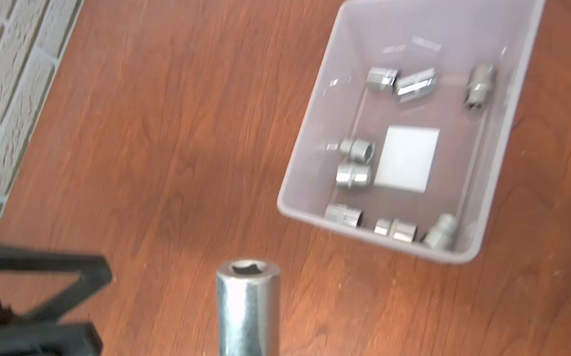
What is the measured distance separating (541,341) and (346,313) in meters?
0.11

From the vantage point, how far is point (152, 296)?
1.035 ft

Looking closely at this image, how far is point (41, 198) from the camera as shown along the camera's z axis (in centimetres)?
46.1

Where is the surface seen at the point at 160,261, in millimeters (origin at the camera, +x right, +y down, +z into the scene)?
(-134, 84, 327)

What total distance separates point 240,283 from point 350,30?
0.23 m

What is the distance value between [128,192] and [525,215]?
0.39 metres

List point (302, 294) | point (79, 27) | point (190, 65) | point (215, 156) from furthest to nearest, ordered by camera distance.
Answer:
point (79, 27) → point (190, 65) → point (215, 156) → point (302, 294)

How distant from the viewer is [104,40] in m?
0.53

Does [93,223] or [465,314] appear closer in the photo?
[465,314]

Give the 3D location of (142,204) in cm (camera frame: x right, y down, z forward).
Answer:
(-17.1, 3.0, 36.8)

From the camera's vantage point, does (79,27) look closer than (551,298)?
No

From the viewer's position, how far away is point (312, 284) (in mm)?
255

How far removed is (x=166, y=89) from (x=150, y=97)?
29mm

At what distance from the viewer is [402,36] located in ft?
0.82

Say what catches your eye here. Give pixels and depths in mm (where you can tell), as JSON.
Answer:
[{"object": "long chrome socket", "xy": [247, 317]}, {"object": "storage box", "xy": [451, 140], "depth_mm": 253}]

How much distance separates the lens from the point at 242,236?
297 millimetres

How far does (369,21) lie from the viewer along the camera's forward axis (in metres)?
0.25

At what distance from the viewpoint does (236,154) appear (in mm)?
334
